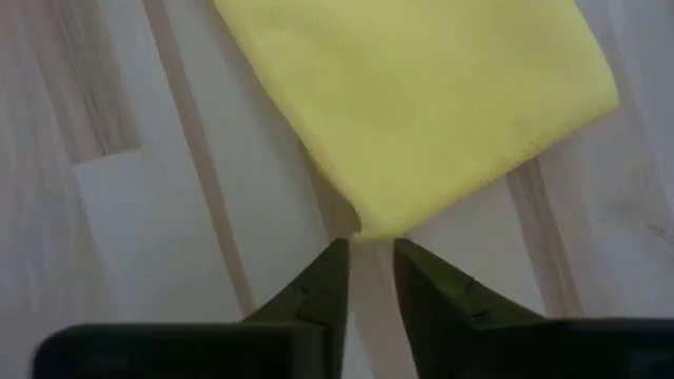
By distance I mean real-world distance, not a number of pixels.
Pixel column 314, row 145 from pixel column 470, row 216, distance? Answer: 8.1 cm
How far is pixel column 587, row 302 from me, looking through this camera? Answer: 16.7 cm
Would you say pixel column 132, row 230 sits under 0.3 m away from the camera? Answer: yes
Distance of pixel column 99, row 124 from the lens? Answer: 13.2 cm
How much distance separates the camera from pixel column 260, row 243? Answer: 14.0 cm
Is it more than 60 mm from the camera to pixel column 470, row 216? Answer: yes
